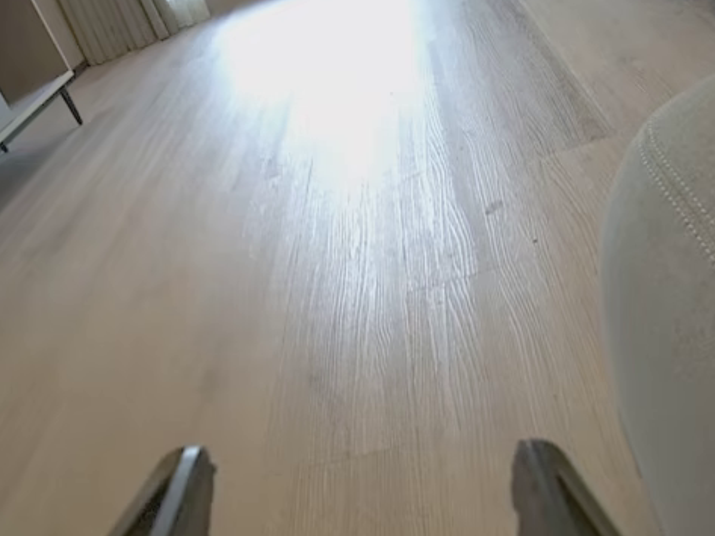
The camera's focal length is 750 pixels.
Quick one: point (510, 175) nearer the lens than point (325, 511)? no
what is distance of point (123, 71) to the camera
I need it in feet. ~10.1 ft
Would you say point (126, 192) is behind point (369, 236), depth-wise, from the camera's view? yes
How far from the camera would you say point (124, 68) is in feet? ~10.3 ft
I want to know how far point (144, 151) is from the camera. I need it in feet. ~6.7 ft
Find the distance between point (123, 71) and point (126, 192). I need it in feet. ~4.8 ft
